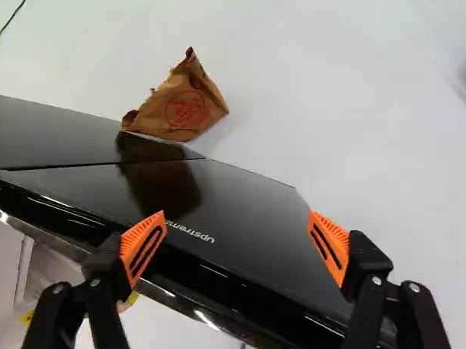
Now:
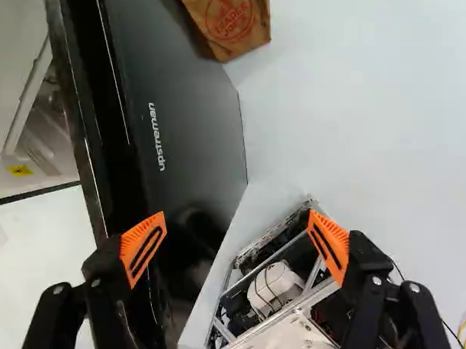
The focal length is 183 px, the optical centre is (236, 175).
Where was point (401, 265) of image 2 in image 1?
hidden
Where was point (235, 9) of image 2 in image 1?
[189, 104]
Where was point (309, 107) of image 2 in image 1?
[277, 159]
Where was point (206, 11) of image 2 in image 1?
[165, 114]
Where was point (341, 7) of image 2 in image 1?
[281, 70]
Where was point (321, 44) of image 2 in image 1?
[273, 105]
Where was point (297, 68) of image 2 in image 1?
[258, 129]
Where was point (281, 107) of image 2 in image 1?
[252, 165]
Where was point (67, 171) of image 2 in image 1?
hidden
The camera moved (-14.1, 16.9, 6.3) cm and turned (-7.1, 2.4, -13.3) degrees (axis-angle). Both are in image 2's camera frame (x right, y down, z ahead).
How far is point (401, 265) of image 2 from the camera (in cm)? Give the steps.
Match in image 1: hidden, so can't triangulate
Depth ≈ 89.7 cm
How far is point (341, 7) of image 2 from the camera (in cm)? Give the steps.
Match in image 1: (281, 70)
Lens distortion: too large to triangulate
Depth ≈ 75.7 cm
